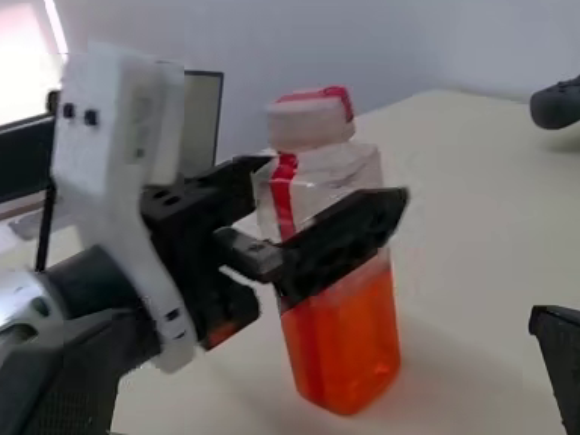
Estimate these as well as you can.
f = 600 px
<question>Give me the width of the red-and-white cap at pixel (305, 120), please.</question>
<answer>38 mm</answer>
